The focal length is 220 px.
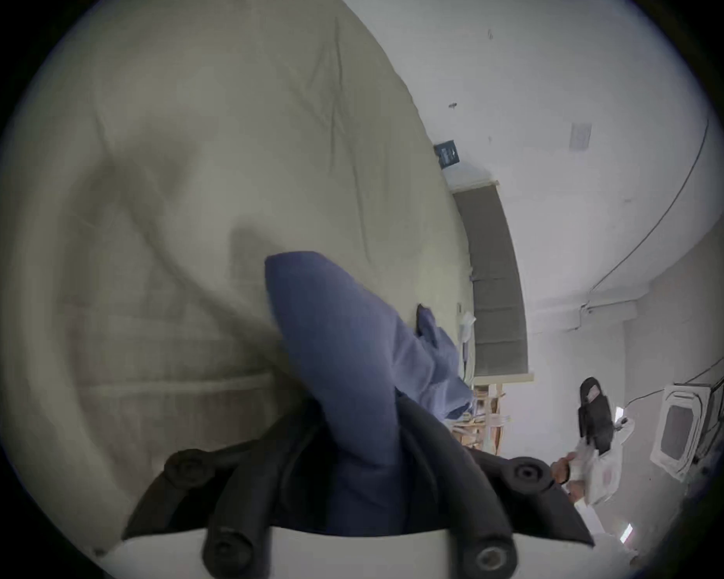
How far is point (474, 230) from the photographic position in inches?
44.66

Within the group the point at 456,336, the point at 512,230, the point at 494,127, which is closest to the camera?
the point at 456,336

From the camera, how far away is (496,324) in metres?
0.945

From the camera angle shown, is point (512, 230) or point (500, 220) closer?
point (500, 220)

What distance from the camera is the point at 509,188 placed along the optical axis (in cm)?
123.8

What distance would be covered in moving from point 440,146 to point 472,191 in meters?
0.362

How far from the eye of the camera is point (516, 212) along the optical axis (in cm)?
146.6

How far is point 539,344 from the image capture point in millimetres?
3518

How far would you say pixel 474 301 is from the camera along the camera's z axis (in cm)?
102.4

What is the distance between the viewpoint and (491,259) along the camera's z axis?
1.045 metres

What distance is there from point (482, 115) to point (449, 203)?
0.565m

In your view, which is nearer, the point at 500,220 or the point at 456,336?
the point at 456,336

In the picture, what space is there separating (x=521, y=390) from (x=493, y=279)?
4124 mm

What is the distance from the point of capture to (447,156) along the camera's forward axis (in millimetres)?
1092

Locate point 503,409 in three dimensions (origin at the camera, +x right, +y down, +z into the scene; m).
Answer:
(2.904, 2.451, 3.475)

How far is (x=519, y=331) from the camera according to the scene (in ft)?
2.909

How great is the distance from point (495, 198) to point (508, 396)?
4240 mm

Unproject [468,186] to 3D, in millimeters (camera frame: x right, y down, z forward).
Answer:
(696, -680, 1245)

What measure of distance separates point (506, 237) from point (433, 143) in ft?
2.178

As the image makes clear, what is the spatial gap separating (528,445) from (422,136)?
5457mm

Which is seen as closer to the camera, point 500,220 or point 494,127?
point 494,127

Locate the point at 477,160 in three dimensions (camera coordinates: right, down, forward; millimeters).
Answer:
(702, -791, 1080)

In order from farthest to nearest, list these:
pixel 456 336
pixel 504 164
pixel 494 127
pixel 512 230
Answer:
pixel 512 230 > pixel 504 164 > pixel 494 127 > pixel 456 336
